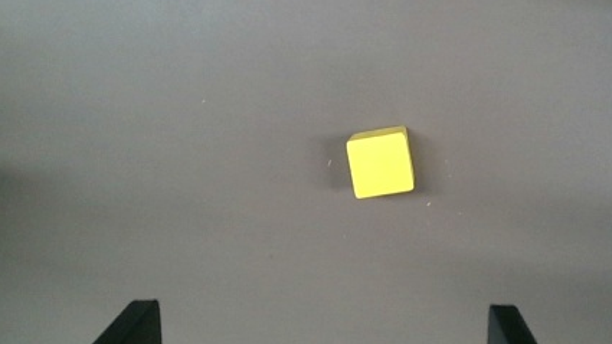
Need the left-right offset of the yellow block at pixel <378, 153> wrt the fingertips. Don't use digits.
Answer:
Right: two centimetres.
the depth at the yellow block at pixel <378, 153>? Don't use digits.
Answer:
Forty-six centimetres.
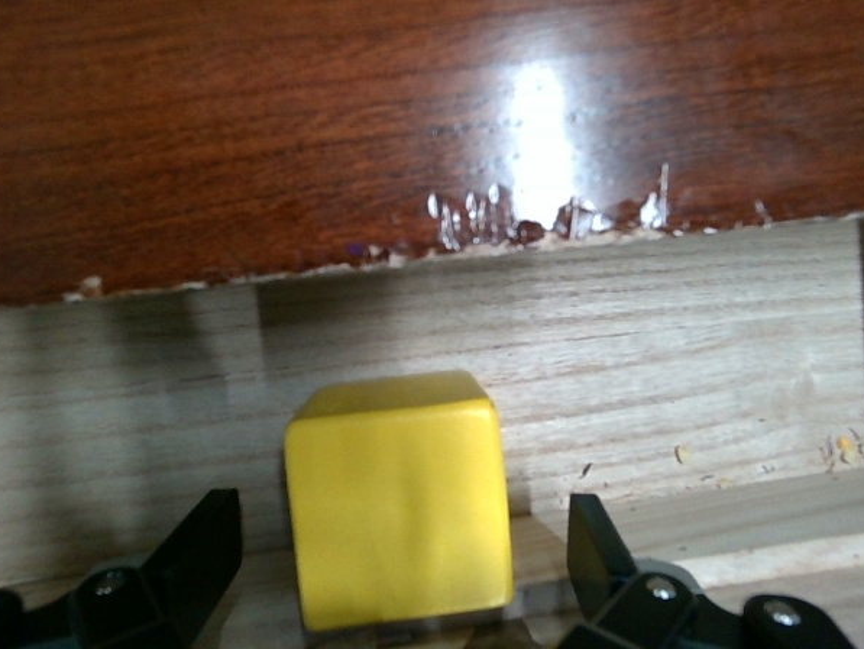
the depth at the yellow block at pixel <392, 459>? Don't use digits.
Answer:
Thirteen centimetres.
